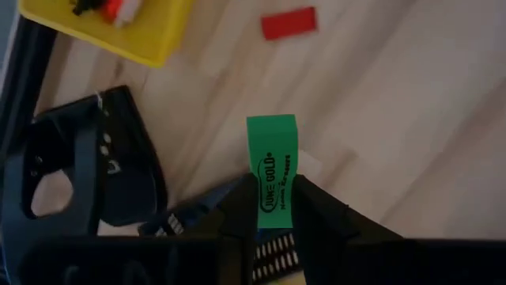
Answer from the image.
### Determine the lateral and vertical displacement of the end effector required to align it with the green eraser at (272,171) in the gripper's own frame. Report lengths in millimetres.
Roughly 3 millimeters to the left and 12 millimeters up.

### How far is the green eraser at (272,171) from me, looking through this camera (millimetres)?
Maybe 100 millimeters.

